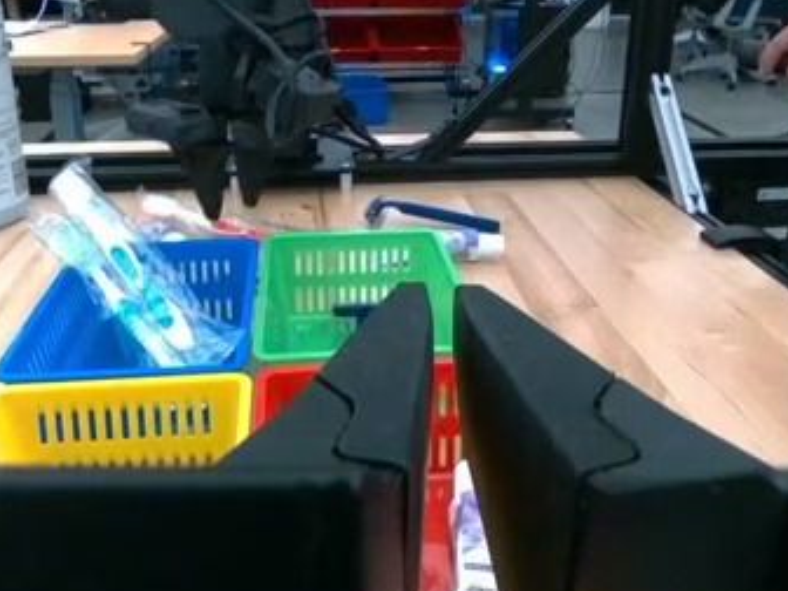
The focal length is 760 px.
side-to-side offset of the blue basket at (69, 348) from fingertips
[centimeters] 17.0 cm left
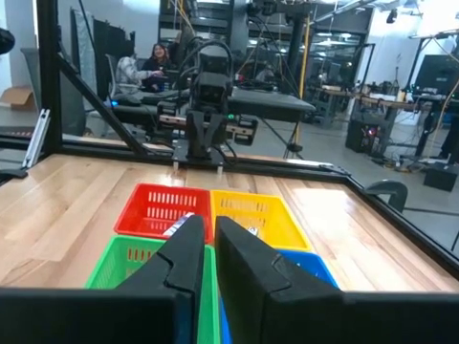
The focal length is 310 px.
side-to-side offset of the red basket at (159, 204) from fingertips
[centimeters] 5.3 cm left
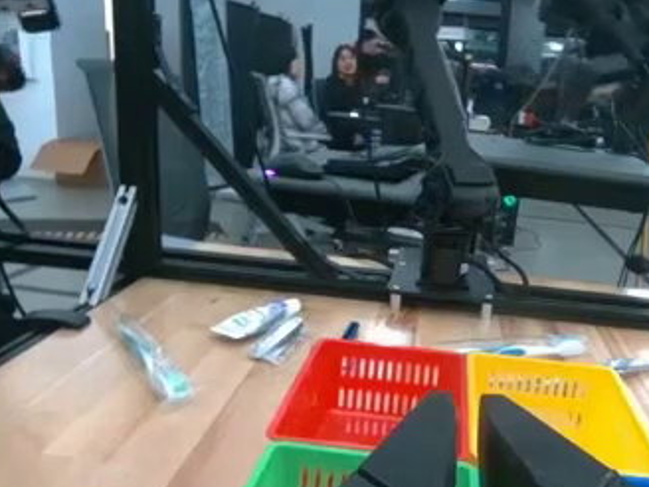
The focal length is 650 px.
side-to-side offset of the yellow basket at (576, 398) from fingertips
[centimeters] 10.9 cm right
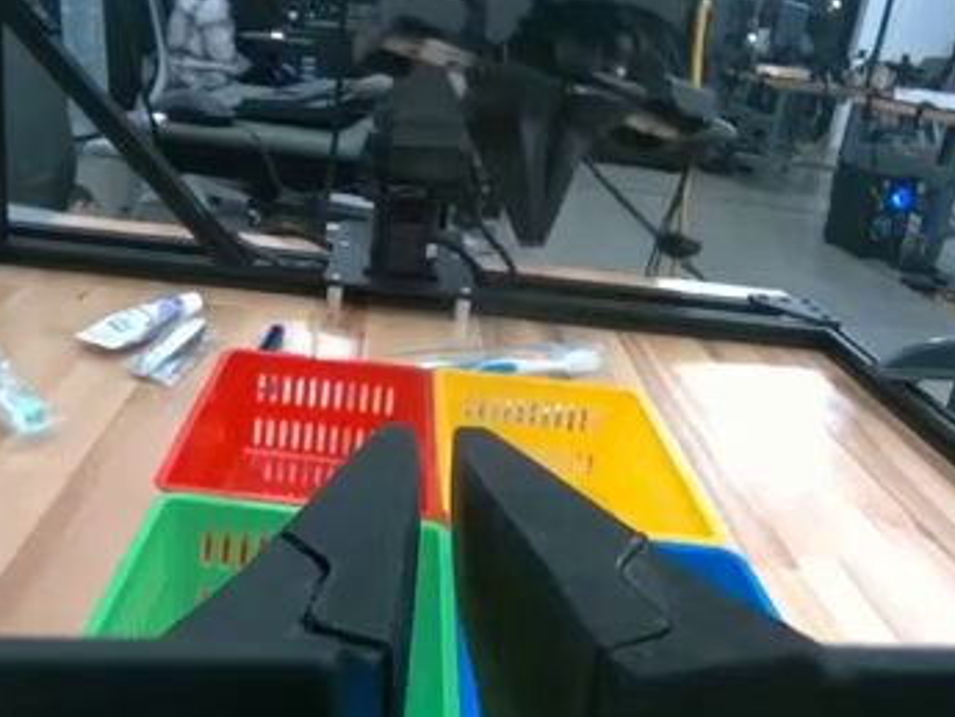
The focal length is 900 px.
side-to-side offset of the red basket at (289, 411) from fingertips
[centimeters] 5.4 cm left
